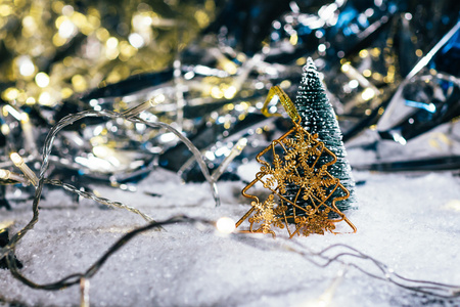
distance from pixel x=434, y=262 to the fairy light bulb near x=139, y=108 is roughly 20.9 cm
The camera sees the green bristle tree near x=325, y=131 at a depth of 30.7 cm.
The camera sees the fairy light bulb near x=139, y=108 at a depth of 29.6 cm.
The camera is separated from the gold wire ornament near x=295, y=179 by 29.6 cm.
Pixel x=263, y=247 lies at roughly 28.8 cm from the camera.
